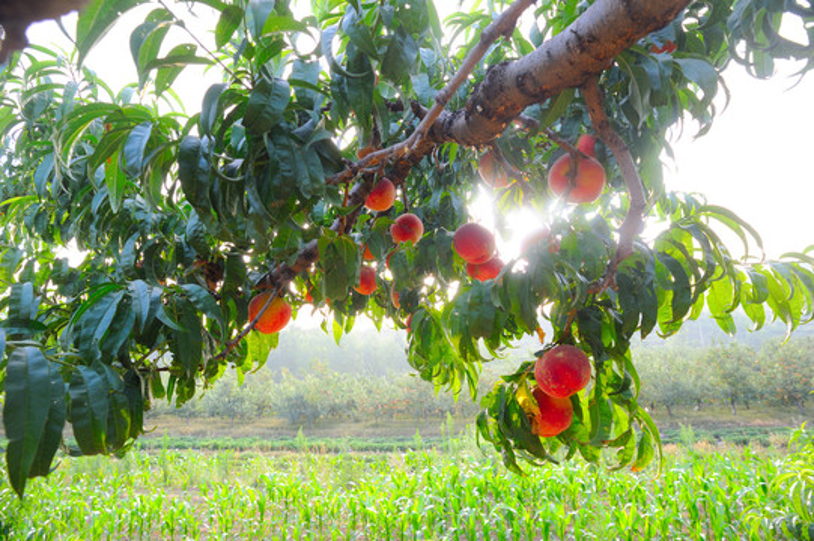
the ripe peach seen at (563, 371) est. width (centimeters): 7
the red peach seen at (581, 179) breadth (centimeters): 7
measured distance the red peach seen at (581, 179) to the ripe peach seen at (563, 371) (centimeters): 28
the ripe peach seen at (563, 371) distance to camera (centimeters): 80
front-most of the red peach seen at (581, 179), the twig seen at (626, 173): twig
